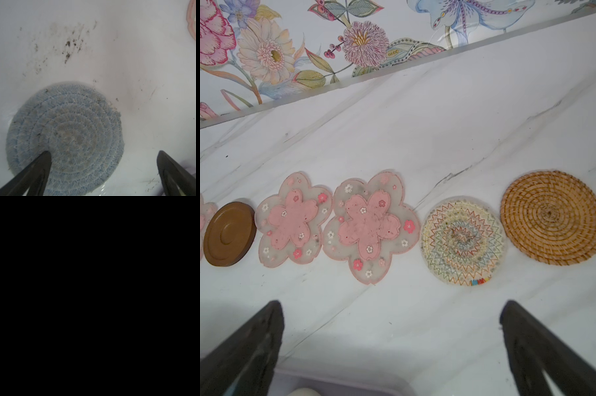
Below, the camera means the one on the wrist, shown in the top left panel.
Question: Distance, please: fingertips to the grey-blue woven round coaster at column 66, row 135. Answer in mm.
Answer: 40 millimetres

